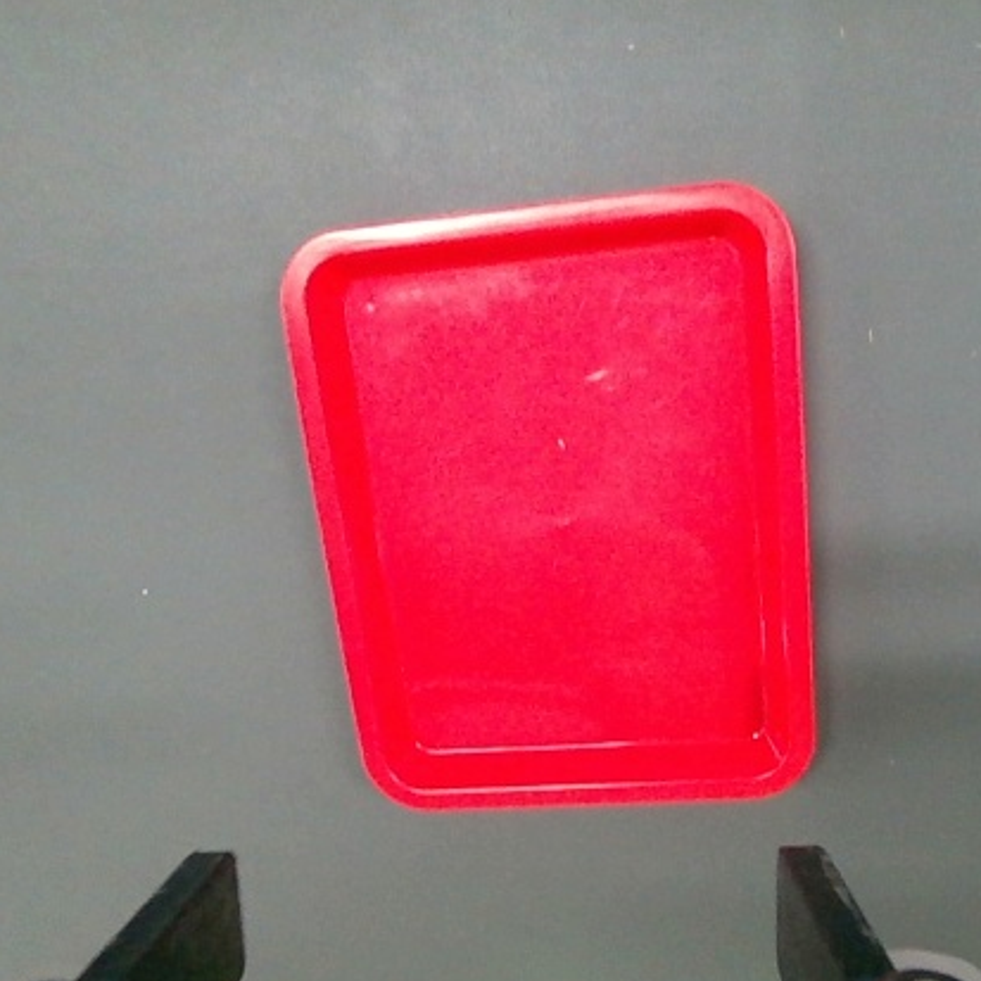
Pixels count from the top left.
To line the gripper up with the red tray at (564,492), it needs to move 6 millimetres right.
Only counting the approach direction, the red tray is forward of the fingertip plane by 362 millimetres.
